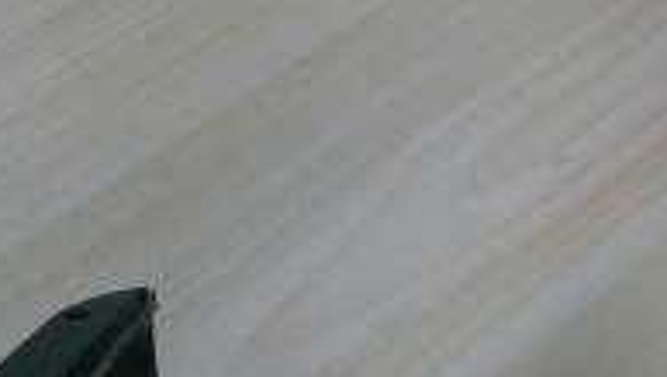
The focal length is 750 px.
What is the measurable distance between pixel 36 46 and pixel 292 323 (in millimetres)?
80

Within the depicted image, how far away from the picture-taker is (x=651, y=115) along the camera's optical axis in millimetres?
148

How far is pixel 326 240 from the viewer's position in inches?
5.29

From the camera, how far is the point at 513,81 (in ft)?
0.50

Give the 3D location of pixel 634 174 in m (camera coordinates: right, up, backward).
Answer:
(0.057, 0.003, -0.141)

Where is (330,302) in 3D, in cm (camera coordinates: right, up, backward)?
(0.0, -2.0, -12.8)

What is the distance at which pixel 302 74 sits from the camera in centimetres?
15.4

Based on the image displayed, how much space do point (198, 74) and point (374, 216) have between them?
0.05 m

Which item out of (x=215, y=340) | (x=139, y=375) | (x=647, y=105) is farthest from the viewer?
(x=647, y=105)

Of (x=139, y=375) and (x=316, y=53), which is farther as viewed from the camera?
(x=316, y=53)

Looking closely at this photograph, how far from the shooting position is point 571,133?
0.15 meters

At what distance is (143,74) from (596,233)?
3.66 inches

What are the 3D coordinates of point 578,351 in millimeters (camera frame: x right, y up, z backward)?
(42, -27, -123)

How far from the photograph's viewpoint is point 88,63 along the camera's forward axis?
6.14 inches

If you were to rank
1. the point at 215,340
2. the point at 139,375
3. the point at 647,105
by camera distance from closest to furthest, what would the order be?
the point at 139,375, the point at 215,340, the point at 647,105

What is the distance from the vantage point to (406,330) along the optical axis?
0.12 m

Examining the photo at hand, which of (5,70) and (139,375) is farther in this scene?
(5,70)

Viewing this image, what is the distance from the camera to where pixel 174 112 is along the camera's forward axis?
0.15 m

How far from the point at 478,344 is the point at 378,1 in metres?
0.08

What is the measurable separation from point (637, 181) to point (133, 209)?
0.09 m

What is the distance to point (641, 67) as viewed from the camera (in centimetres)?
15.5

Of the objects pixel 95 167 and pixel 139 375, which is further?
pixel 95 167

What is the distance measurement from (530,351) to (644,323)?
2.1cm
